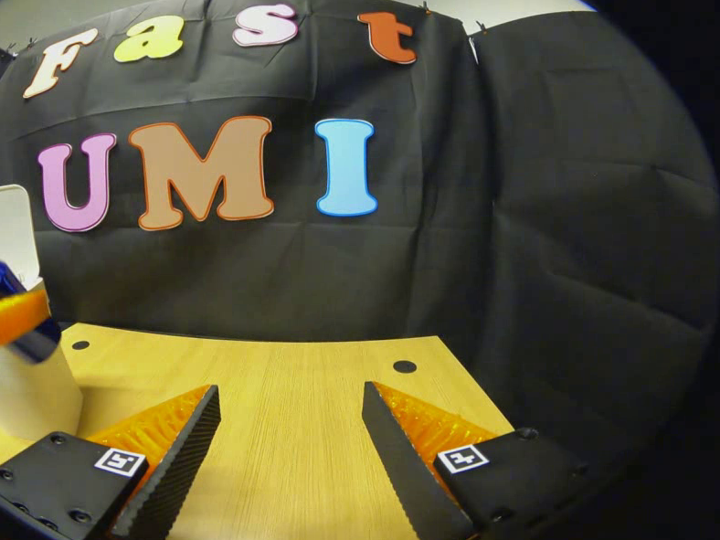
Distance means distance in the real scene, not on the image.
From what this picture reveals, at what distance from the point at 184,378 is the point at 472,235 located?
84.5cm

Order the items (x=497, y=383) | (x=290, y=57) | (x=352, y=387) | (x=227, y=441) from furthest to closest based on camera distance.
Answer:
(x=497, y=383), (x=290, y=57), (x=352, y=387), (x=227, y=441)

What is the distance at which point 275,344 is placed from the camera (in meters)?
0.70

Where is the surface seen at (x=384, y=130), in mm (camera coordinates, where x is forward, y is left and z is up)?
(736, -86, 423)

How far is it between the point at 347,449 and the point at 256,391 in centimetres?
22.2

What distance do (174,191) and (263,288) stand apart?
0.38m

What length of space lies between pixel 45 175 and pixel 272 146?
0.73 metres

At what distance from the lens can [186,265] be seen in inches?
26.96

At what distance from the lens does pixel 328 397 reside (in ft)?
1.67

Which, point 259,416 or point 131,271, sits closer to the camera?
point 259,416

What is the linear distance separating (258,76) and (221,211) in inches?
17.62

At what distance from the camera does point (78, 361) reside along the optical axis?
43.4 centimetres

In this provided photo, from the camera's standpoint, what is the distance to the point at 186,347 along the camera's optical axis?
24.28 inches

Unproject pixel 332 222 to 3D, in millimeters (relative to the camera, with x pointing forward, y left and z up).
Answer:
(755, 67, 137)

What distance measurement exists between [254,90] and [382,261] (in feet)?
2.05

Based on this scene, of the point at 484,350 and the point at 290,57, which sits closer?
the point at 290,57

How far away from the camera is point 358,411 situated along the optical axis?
1.553 feet

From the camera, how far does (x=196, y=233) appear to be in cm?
67.5

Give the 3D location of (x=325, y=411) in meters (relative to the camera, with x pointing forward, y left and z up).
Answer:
(0.465, 0.046, -0.275)

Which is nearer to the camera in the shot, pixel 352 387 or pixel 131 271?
pixel 352 387

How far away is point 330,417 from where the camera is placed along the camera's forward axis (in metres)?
0.45

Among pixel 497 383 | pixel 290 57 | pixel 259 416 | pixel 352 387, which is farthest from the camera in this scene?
pixel 497 383

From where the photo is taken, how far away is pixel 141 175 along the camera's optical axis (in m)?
0.60
